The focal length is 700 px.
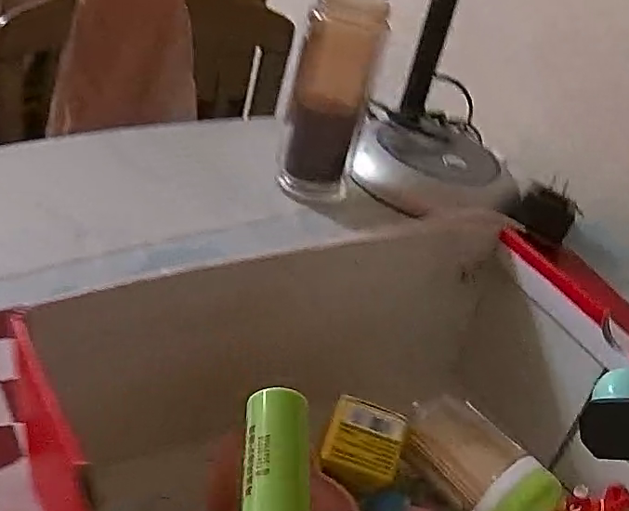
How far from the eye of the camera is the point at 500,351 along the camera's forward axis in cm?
40.6

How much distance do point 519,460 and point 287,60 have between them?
0.858m

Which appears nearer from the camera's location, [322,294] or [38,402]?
[38,402]

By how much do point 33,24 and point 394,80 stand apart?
49.6 cm

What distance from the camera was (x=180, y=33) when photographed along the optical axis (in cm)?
97.0

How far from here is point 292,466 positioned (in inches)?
6.06

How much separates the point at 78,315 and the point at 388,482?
0.148 meters

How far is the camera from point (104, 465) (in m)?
0.319

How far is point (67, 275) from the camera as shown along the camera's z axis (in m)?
0.442

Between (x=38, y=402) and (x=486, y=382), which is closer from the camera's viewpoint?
(x=38, y=402)

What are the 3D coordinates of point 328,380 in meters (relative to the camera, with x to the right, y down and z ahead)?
(0.008, 0.069, 0.382)

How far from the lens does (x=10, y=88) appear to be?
0.864 meters

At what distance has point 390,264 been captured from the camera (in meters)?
0.366

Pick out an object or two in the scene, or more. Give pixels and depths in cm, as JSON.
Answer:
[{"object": "open cardboard box", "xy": [244, 320], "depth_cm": 32.8}, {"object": "green highlighter pen", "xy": [274, 496], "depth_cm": 14.7}, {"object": "green-capped toothpick jar", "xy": [495, 482], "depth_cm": 29.1}, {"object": "yellow packet", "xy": [360, 440], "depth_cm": 28.4}]

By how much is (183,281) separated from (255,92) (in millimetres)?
823

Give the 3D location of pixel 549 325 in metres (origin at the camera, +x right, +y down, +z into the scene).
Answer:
(0.131, 0.036, 0.371)

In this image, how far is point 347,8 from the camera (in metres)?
0.506

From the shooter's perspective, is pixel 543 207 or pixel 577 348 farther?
pixel 543 207
